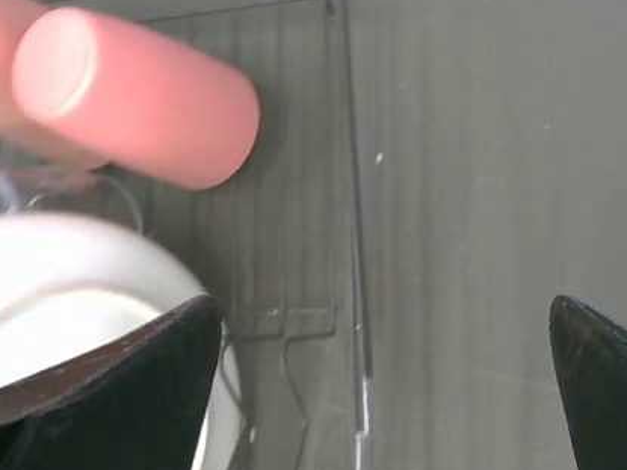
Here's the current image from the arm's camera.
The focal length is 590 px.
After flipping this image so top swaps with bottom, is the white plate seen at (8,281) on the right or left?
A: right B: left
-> B
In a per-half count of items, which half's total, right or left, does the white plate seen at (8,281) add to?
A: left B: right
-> A
